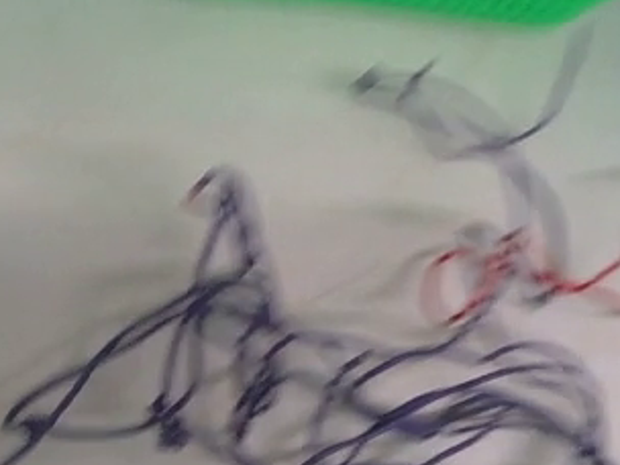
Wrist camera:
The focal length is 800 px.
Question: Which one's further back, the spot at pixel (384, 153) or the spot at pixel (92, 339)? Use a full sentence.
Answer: From the camera's viewpoint, the farther of the spot at pixel (384, 153) and the spot at pixel (92, 339) is the spot at pixel (384, 153).

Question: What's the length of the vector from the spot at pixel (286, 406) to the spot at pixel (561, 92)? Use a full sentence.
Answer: The vector from the spot at pixel (286, 406) to the spot at pixel (561, 92) has a length of 18.0 cm.

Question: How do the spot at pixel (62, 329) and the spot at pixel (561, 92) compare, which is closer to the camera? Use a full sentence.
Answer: Between the spot at pixel (561, 92) and the spot at pixel (62, 329), the nearer to the camera turns out to be the spot at pixel (62, 329).

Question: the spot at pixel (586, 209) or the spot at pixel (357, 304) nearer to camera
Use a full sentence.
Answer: Between the spot at pixel (586, 209) and the spot at pixel (357, 304), the one more in the foreground is the spot at pixel (357, 304).

